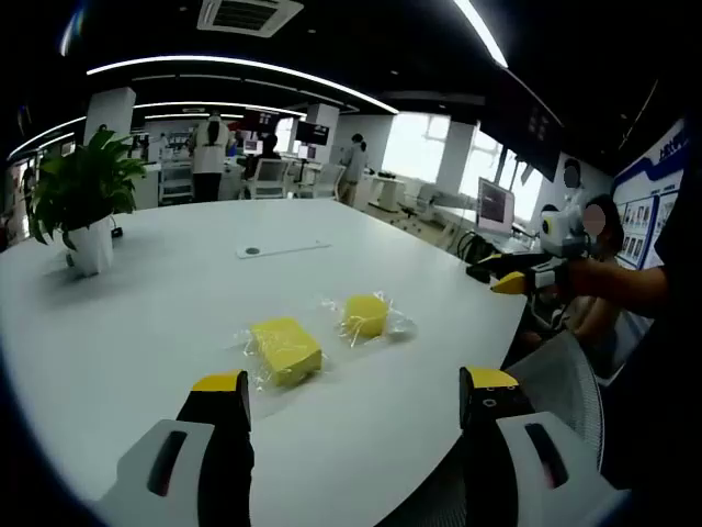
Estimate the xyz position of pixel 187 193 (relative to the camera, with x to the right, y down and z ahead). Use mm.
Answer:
(-2124, -877, 2270)

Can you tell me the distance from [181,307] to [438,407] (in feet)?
1.463

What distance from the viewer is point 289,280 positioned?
0.489 metres

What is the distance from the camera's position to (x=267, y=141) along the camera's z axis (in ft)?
8.061

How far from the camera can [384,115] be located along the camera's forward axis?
528.6cm

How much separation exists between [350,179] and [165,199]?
284.3 centimetres

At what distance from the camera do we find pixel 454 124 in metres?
4.228

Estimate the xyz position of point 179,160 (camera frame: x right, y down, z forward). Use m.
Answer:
(-2.258, -1.314, 2.123)

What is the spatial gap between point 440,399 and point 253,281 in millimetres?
410

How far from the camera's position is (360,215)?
3.712 ft

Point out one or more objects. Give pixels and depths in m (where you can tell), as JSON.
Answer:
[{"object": "grey mesh chair", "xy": [566, 384]}, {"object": "white table", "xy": [163, 318], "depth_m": 0.284}, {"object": "squarer block", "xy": [286, 349], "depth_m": 0.271}, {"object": "potted plant", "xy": [82, 198]}, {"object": "smaller block", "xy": [366, 315], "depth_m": 0.375}]

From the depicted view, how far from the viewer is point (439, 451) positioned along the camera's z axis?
20.0 cm

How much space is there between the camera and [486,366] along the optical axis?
0.351 m

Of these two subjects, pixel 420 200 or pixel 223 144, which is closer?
pixel 223 144

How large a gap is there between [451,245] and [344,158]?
7.323 ft

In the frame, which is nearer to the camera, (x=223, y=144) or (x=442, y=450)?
(x=442, y=450)

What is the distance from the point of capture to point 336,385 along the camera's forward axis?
0.280m
